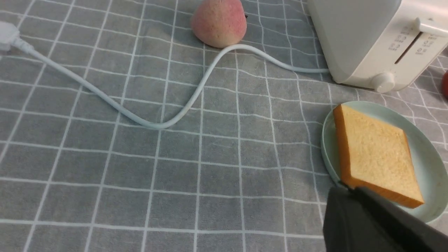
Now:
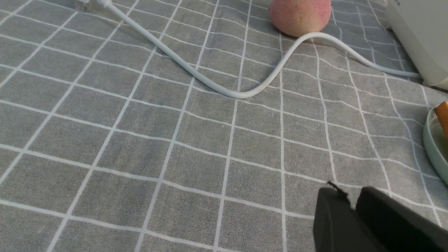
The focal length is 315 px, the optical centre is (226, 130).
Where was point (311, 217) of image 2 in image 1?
[218, 231]
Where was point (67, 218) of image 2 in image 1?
out of view
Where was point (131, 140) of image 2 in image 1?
[65, 190]
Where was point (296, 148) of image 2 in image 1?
[211, 169]
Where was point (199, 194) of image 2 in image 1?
[126, 229]
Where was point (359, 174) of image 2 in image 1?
[261, 185]
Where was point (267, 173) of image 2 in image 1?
[184, 198]
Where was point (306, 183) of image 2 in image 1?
[217, 201]
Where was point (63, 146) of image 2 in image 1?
[8, 208]
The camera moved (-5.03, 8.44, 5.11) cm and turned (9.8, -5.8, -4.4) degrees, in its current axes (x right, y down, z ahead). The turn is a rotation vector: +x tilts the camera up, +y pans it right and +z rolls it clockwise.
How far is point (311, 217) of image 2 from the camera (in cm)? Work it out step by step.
Match in image 1: (218, 231)
Lens distortion: small
Without the rotation = (218, 231) rotated by (-9.8, 5.8, 4.4) degrees = (240, 295)
Parallax in y = 295 - 217 = 78 px
Pixels from centre = 295 - 130 = 165 px
Depth = (focal length * move down - pixels from centre * move ahead) / parallax = (315 * 8.44 - 165 * 5.11) / 78 = (2658.6 - 843.15) / 78 = 1815.45 / 78 = 23.3 cm
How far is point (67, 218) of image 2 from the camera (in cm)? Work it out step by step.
Match in image 1: out of view, so can't triangulate
Estimated depth ~ 17.9 cm
